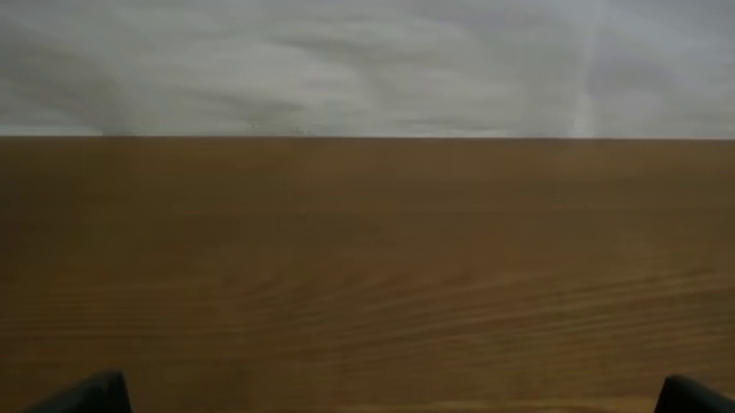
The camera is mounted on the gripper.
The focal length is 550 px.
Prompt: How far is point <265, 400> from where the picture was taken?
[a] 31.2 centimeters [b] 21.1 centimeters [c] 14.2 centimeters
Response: a

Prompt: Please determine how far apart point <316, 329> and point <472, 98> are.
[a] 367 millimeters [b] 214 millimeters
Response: a

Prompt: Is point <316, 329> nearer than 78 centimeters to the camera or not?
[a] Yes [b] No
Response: a

